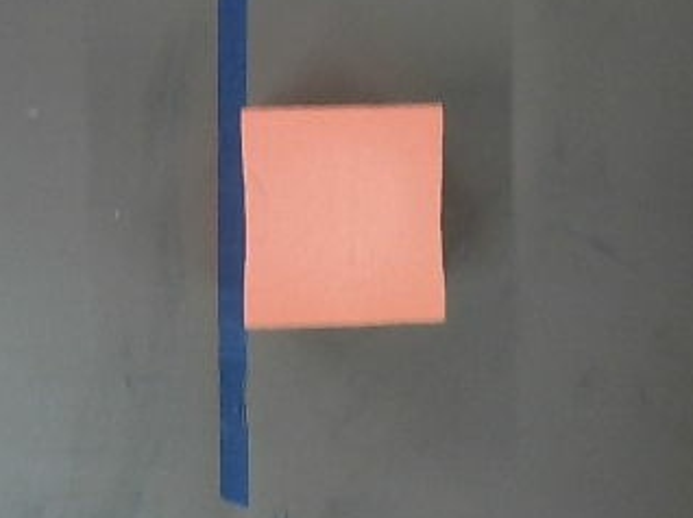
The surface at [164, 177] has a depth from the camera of 34.8 centimeters.
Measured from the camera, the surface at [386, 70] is 35.0 centimeters away.
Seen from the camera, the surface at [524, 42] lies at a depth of 35.1 centimeters.
